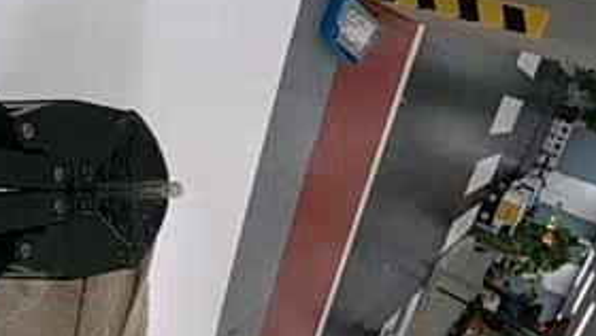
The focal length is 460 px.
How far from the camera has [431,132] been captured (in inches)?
157.11

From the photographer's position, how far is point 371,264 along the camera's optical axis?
3.995 metres

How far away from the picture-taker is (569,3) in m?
1.621

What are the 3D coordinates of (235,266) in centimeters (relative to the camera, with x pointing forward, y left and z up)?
(213.9, 28.8, -46.0)

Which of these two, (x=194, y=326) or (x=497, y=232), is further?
(x=497, y=232)

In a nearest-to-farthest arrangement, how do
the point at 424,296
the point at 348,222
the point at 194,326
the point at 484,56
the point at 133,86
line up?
the point at 133,86 → the point at 194,326 → the point at 348,222 → the point at 484,56 → the point at 424,296

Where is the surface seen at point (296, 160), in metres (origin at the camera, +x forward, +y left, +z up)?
(2.242, 0.002, 0.035)

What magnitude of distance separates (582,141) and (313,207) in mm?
13790

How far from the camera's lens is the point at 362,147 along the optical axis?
286.2cm

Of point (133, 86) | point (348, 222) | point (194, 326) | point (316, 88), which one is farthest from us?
point (348, 222)

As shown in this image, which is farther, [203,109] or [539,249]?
[539,249]

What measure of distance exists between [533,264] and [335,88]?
24.810 ft

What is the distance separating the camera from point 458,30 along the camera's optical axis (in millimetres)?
2454

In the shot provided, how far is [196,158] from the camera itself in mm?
441

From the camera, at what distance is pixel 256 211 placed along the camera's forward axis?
2114 millimetres

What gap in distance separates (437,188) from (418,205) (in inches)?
22.44

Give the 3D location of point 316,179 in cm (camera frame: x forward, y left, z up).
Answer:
(249.4, -10.1, -6.4)

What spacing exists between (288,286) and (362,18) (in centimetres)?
156.6

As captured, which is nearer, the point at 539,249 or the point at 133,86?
the point at 133,86

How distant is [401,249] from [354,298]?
3.118ft

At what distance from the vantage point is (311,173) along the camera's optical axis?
2418 millimetres

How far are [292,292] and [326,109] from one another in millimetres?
1184

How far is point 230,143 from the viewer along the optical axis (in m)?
0.472
